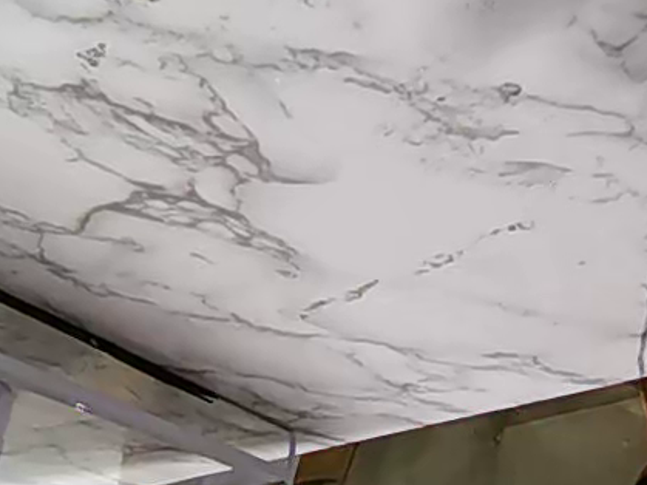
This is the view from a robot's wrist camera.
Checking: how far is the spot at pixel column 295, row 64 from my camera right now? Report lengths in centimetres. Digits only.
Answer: 23.2
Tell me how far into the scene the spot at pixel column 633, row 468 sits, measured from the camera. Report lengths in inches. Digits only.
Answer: 23.1
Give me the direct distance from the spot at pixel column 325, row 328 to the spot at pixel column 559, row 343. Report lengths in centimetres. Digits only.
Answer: 10.3
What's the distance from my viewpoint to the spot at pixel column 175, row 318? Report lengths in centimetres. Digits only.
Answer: 38.0
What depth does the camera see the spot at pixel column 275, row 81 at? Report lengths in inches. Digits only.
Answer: 9.4
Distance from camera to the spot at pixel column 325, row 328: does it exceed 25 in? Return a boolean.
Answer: False
